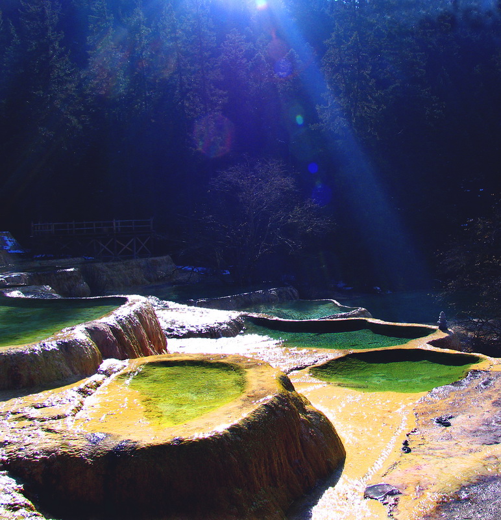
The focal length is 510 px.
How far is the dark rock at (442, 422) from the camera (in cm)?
653.5
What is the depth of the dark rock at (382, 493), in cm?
477.7
